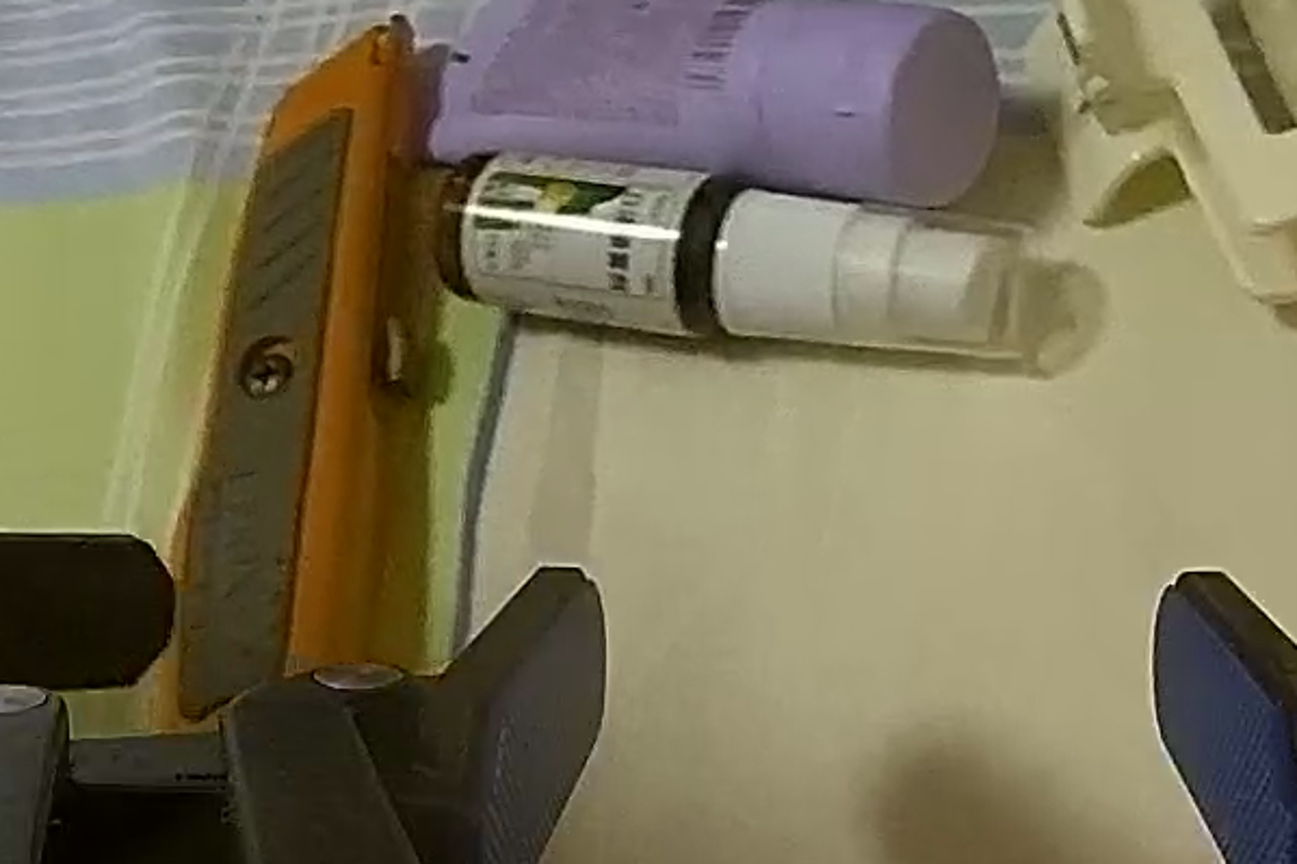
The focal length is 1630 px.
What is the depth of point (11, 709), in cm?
8.5
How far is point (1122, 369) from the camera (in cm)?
22.4
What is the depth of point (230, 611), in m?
0.219
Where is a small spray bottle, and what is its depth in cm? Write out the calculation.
Pixel: (648, 250)
Opposite edges: (437, 228), (1031, 292)
Apparent size = sqrt((1031 - 437)^2 + (292 - 228)^2) = 597 px
Physical size ≈ 8.9 cm
Depth = focal length * physical size / apparent size = 1630 * 8.9 / 597 = 24.3 cm
